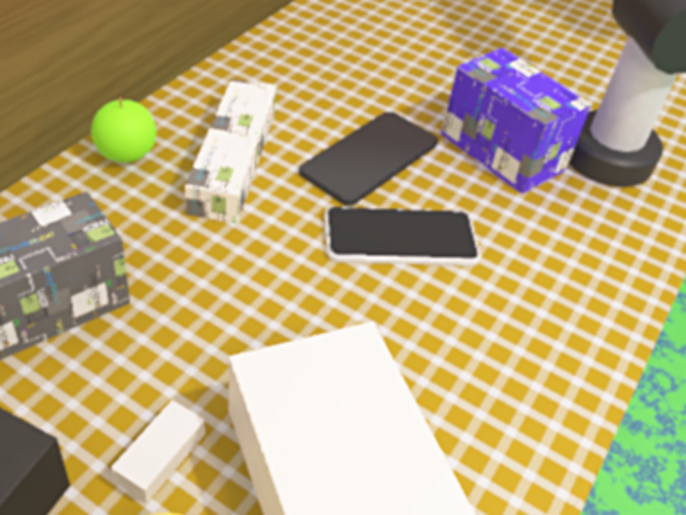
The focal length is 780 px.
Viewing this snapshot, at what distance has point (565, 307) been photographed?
0.717 meters

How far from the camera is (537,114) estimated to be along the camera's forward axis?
0.766 meters

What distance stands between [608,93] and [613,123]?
0.031 meters

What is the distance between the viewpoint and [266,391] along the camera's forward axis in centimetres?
53.6

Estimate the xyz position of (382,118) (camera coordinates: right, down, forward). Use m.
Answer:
(0.043, -0.155, 0.875)

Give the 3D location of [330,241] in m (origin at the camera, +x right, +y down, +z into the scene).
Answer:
(-0.012, -0.015, 0.731)

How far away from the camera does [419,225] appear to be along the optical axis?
0.759m

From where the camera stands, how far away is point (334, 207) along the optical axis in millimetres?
764

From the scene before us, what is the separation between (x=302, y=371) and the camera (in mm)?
551

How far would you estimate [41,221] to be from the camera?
0.610 m

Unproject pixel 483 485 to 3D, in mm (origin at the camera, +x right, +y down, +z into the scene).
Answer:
(103, 167, 585)

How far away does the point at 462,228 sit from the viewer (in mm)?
762

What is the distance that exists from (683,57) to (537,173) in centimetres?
16.9

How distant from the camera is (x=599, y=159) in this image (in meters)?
0.825
